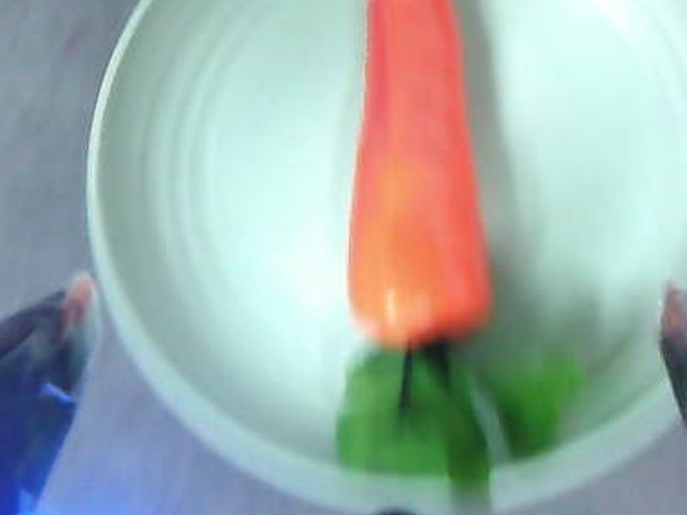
Tell me if the tool tip is pointed at the plate @ (628, 112) with no more than 5 cm of miss. Reply YES or NO. -> NO
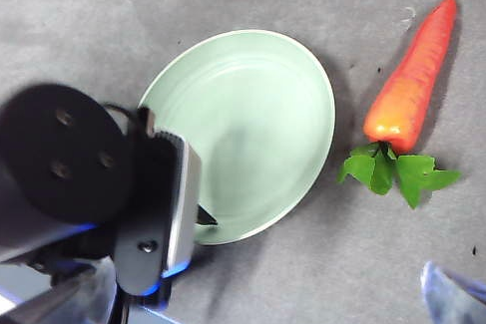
Tell me if the tool tip is pointed at the plate @ (247, 95) with no more than 4.2 cm of miss. Reply YES or NO. -> YES
